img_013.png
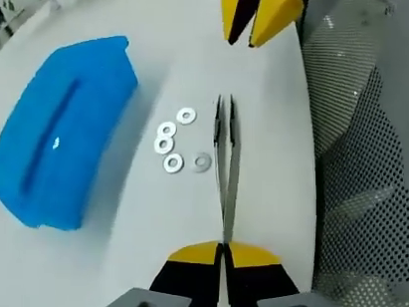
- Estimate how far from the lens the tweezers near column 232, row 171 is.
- 14.7 cm
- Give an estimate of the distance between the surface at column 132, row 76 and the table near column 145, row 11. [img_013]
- 19.3 cm
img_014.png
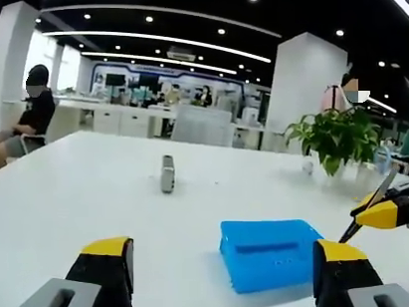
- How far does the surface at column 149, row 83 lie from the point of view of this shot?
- 492.8 cm
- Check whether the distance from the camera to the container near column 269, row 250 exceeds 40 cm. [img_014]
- no
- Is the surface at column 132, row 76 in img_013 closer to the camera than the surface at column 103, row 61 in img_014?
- yes
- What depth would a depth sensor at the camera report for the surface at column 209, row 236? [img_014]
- 37.3 cm
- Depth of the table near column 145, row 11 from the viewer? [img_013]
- 28.4 cm
